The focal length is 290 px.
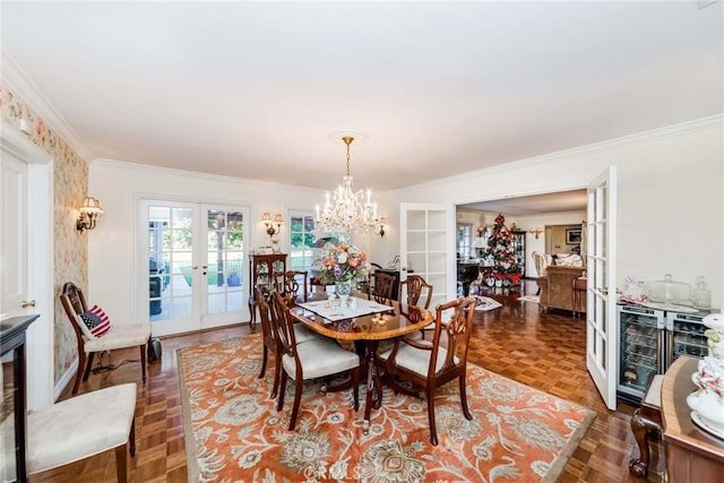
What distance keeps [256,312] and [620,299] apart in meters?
4.72

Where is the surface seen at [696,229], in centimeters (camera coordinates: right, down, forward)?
(290, -11, 253)

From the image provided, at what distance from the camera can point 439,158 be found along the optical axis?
3.60m

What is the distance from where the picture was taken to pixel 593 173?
10.3 feet

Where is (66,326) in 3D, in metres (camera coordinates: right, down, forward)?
(-2.90, 0.83, 2.85)

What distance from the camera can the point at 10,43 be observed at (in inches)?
60.2

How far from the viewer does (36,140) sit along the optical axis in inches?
84.8

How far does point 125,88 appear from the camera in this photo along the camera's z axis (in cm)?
197

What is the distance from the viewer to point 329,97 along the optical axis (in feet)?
6.81

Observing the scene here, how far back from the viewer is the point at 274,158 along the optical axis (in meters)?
3.57

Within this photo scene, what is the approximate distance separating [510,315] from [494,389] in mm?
3092

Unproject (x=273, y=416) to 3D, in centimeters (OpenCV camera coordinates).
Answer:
(-68, 135, 223)

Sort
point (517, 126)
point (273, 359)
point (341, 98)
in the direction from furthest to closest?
point (273, 359), point (517, 126), point (341, 98)

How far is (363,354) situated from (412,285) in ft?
3.87

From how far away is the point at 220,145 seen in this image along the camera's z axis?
3102 mm

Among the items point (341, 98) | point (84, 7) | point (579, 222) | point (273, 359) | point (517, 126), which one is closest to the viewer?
point (84, 7)

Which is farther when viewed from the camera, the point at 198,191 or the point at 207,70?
the point at 198,191

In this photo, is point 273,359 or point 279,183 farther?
point 279,183

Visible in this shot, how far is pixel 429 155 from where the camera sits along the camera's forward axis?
3455mm

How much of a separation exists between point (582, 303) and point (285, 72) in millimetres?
5774

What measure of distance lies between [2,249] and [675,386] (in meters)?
3.91

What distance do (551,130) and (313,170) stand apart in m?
2.81

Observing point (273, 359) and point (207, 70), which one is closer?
point (207, 70)
